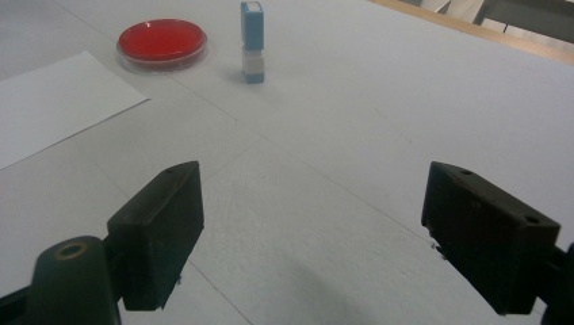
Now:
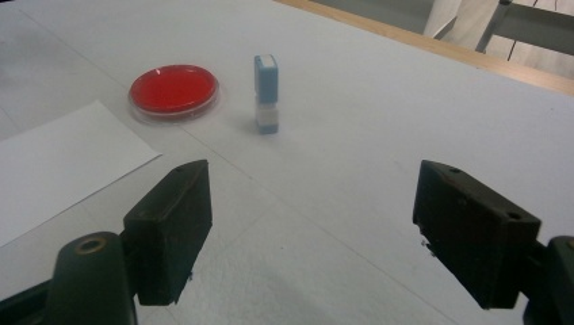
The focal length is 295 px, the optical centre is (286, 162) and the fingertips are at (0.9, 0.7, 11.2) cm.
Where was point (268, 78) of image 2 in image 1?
[254, 23]
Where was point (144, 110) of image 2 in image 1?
[132, 58]
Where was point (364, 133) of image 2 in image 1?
[350, 85]
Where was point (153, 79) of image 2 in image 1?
[142, 30]
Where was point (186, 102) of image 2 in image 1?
[174, 52]
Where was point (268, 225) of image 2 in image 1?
[252, 158]
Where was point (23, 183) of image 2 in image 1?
[12, 121]
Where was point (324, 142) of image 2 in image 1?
[309, 91]
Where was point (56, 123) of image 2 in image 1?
[44, 71]
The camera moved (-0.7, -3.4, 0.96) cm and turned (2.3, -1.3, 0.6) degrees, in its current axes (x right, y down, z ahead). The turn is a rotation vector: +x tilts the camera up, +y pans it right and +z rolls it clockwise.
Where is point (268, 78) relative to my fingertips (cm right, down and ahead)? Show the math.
Same point in image 1: (254, 23)
Lens distortion: small
With the camera's turn undone = (254, 23) rotated by (-2.3, 1.3, -0.6) degrees = (260, 38)
Parallax in y = 38 - 78 = -40 px
Pixels from centre = 38 - 162 = -124 px
Depth = (focal length × move down - pixels from centre × move ahead) / parallax = (295 × (-3.4) - (-124) × 0.96) / (-40) = (-1003 - (-119.04)) / (-40) = -883.96 / (-40) = 22.1 cm
Right of the camera = (x - centre x) × depth / focal length = (268 - 286) × 22.1 / 295 = -1.3 cm
Down from the camera = (y - centre y) × depth / focal length = (78 - 162) × 22.1 / 295 = -6.3 cm
Offset = (right, down, depth) - fingertips = (-1.3, -6.3, 22.1) - (0.9, 0.7, 11.2) = (-2.2, -7.0, 10.9) cm
If I closed now, would that point be between the fingertips? no
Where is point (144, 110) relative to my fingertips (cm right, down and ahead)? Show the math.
Same point in image 1: (132, 58)
Lens distortion: small
With the camera's turn undone = (132, 58) rotated by (-2.3, 1.3, -0.6) degrees = (141, 74)
Parallax in y = 74 - 110 = -36 px
Pixels from centre = 74 - 162 = -88 px
Depth = (focal length × move down - pixels from centre × move ahead) / parallax = (295 × (-3.4) - (-88) × 0.96) / (-36) = (-1003 - (-84.48)) / (-36) = -918.52 / (-36) = 25.5 cm
Right of the camera = (x - centre x) × depth / focal length = (144 - 286) × 25.5 / 295 = -12.3 cm
Down from the camera = (y - centre y) × depth / focal length = (110 - 162) × 25.5 / 295 = -4.5 cm
Offset = (right, down, depth) - fingertips = (-12.3, -4.5, 25.5) - (0.9, 0.7, 11.2) = (-13.2, -5.2, 14.3) cm
If I closed now, would that point be between the fingertips? no
